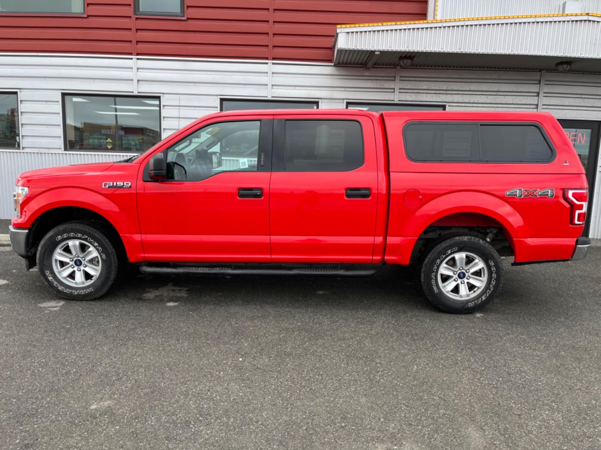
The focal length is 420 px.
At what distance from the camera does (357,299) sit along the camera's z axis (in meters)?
4.73

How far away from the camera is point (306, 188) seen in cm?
413

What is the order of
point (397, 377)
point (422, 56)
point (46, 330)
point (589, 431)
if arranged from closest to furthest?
1. point (589, 431)
2. point (397, 377)
3. point (46, 330)
4. point (422, 56)

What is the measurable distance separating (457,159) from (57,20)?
27.4 ft

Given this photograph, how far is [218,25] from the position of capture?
8305 mm

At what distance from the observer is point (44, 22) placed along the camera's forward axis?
8.38m

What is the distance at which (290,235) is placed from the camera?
4230 mm

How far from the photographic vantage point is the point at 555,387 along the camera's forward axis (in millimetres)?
2934

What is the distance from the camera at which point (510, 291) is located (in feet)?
16.8

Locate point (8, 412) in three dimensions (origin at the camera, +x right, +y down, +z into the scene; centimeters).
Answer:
(-175, 113, 252)

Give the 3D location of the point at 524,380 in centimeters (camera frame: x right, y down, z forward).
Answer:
(161, 112, 302)

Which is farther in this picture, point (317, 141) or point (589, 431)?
point (317, 141)

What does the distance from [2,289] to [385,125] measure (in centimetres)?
467

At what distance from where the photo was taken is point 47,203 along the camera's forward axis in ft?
14.0

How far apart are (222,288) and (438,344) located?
8.38ft

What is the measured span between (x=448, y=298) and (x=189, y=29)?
7.19 meters

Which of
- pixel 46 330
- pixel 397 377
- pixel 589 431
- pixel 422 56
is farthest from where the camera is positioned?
pixel 422 56

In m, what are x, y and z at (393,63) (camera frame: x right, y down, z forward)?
(1.81, -3.15, 8.21)

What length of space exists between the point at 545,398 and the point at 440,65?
6.95 m

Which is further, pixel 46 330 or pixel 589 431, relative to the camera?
pixel 46 330

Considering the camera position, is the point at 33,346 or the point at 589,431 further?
the point at 33,346

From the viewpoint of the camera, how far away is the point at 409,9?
8.21m

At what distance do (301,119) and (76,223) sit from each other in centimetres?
259
